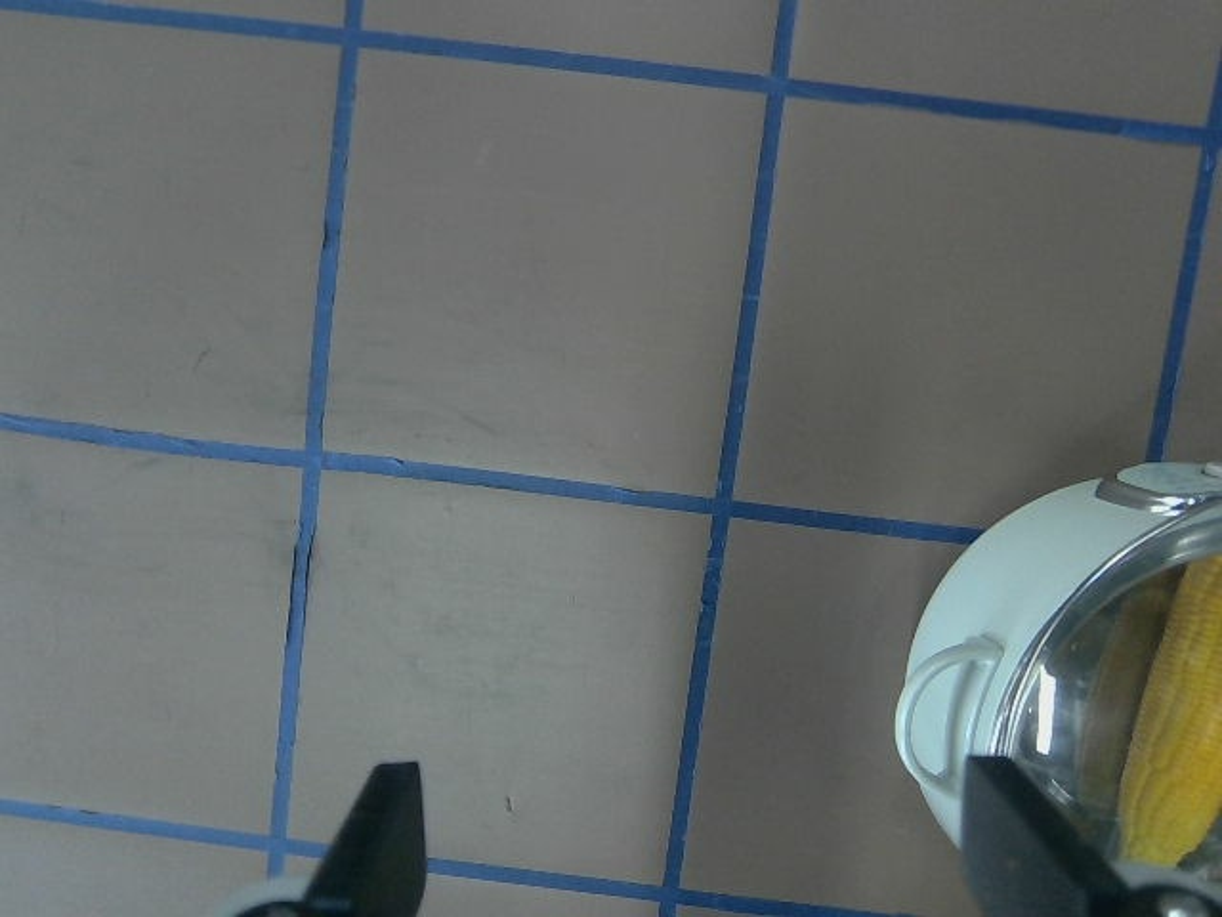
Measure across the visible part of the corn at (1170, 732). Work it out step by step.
Real size ≈ 12.6 cm
Opposite edges: (1170, 612), (1170, 864)
Size in pixels = 864 − 612 = 252 px
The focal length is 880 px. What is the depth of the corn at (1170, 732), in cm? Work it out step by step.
Depth = focal length × real size / size in pixels = 880 × 12.6 / 252 = 44.0 cm
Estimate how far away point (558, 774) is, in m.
0.53
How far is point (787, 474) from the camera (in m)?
0.51
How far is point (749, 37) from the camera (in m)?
0.49
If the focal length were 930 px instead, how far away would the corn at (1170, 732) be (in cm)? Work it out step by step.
Depth = focal length × real size / size in pixels = 930 × 12.6 / 252 = 46.5 cm
